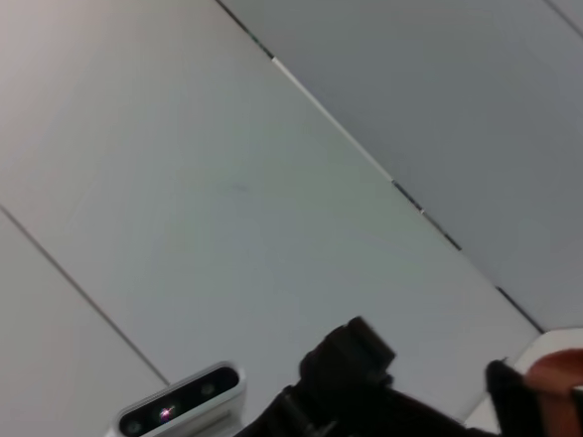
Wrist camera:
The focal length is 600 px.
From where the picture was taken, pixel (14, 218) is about 0.767 m away.
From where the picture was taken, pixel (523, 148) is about 0.591 m away.
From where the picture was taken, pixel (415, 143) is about 0.732 m away.
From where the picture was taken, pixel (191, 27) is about 0.840 m away.
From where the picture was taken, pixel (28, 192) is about 0.775 m away.
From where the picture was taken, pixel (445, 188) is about 0.751 m away.
